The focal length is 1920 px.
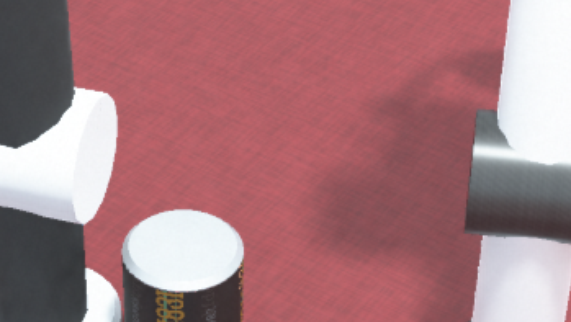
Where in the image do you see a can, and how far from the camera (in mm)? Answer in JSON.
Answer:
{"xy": [184, 309], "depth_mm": 1143}

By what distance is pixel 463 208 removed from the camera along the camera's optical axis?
136.5cm

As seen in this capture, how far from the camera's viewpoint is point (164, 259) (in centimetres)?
115.0

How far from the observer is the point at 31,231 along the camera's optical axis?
114.1 cm

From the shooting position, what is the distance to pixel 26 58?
1.057 m

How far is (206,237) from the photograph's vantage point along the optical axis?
1.166 meters

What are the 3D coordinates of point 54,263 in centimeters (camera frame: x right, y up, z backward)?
(-14.0, -6.3, -116.3)

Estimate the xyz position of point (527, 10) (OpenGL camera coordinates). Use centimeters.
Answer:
(12.8, 8.0, -103.6)

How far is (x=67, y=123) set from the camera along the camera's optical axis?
43.26 inches

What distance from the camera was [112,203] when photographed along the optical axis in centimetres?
135.9

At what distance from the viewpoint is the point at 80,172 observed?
1107 mm
